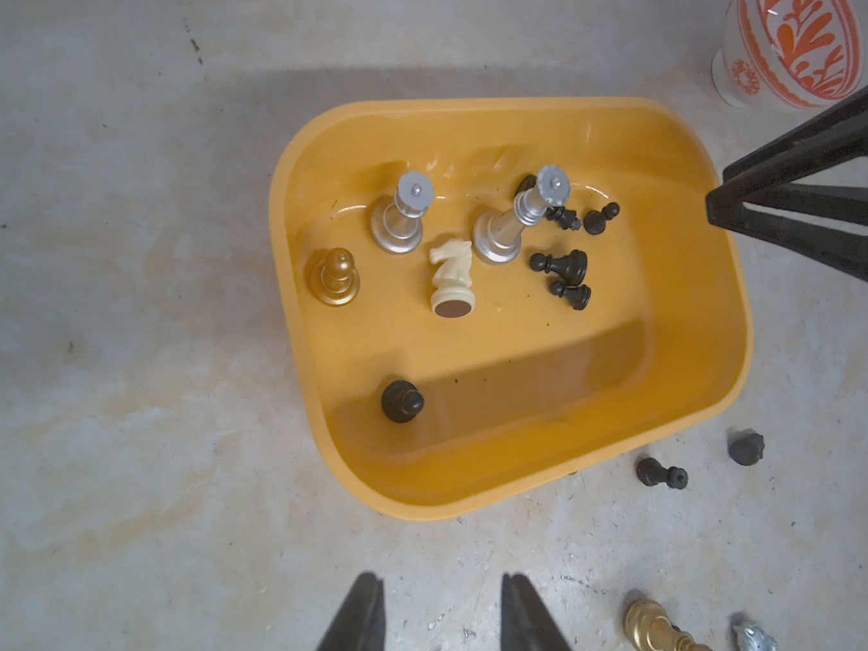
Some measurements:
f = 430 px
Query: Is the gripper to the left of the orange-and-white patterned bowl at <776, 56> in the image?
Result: yes
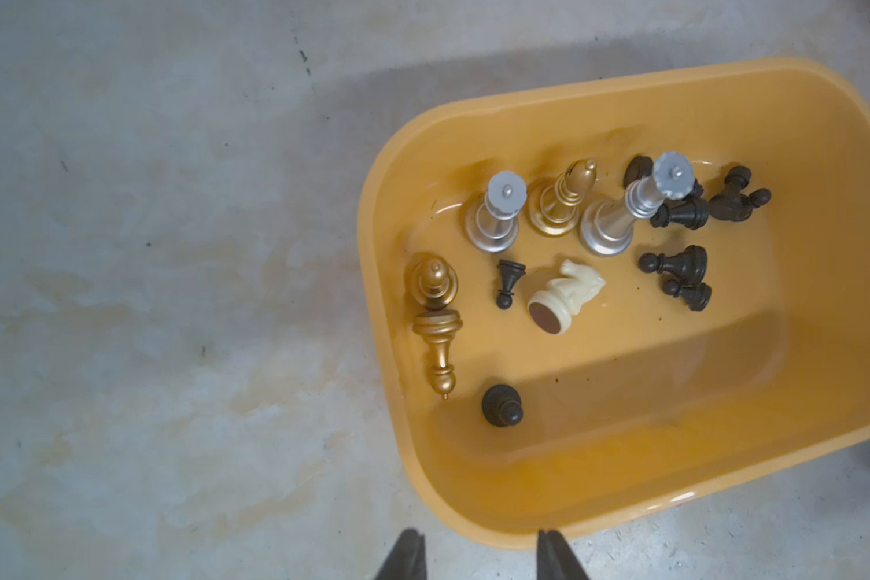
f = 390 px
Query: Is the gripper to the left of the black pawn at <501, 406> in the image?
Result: yes
